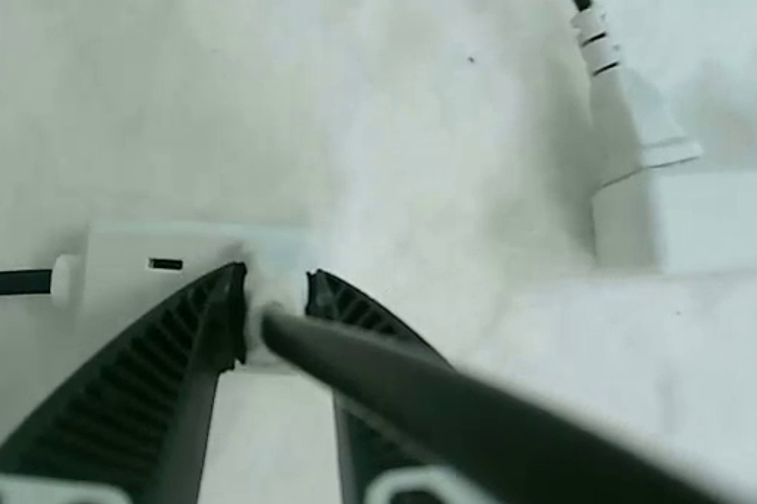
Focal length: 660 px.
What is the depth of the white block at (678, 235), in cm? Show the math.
Real span ≈ 2.1 cm
Endpoints: (678, 167), (678, 273)
Apparent span = 273 - 167 = 106 px
Depth = focal length × real span / apparent span = 660 × 2.1 / 106 = 13.1 cm
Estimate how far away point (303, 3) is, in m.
0.16
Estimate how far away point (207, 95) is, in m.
0.16
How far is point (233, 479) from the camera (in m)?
0.15
